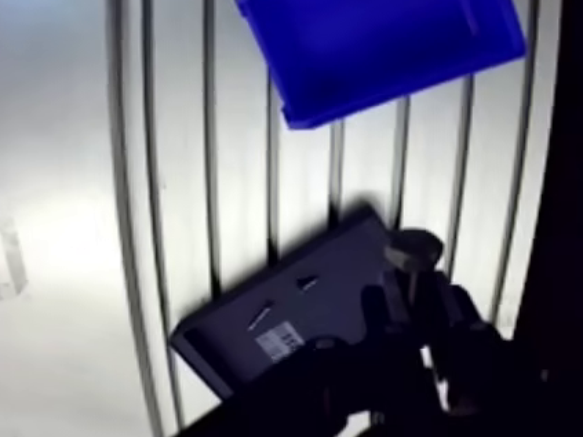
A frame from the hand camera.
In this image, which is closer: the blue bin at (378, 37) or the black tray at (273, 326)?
the blue bin
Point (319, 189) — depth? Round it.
42 cm
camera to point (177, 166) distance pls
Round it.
42 cm
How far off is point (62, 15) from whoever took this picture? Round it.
37 cm
